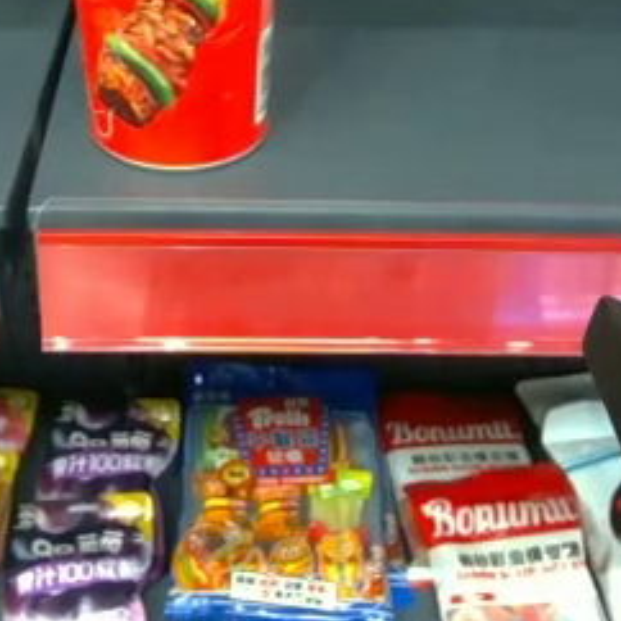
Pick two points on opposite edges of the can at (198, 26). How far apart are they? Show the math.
Actual span: about 6.1 cm
Edges: (80, 26), (270, 26)
Span in the image = 270 - 80 = 190 px
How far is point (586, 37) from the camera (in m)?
0.37
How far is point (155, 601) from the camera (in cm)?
60.8
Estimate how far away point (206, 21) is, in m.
0.26
